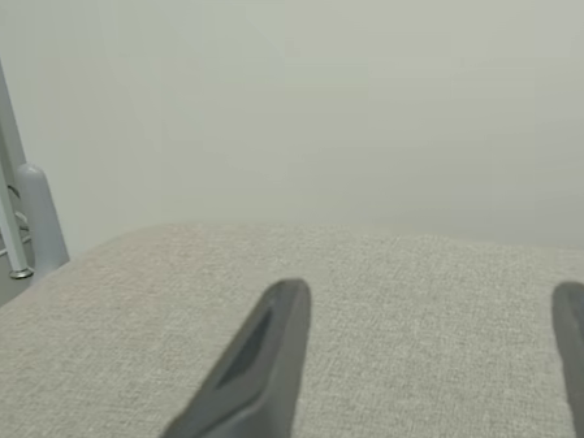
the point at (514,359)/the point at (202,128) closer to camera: point at (514,359)
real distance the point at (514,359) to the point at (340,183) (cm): 49.9
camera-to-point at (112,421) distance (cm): 28.9
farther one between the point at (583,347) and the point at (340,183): point at (340,183)
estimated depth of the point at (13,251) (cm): 116.4
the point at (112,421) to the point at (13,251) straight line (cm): 94.9
